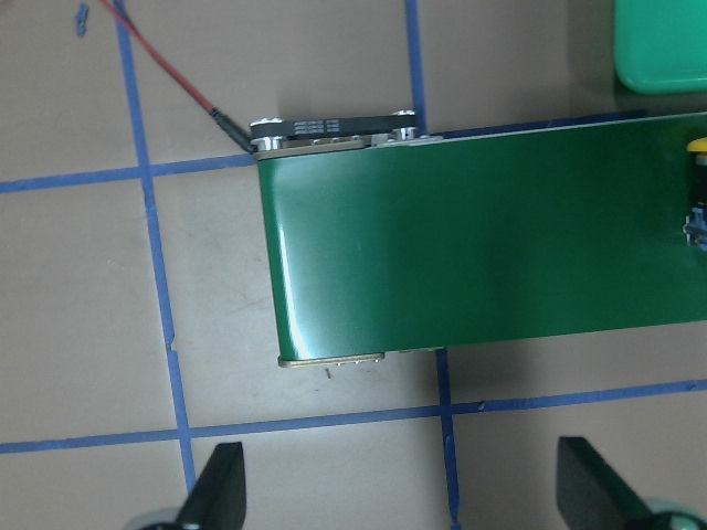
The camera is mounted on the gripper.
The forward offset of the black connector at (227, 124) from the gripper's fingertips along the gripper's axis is 29 centimeters.
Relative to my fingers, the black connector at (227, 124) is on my left.
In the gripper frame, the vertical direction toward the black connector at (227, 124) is up.
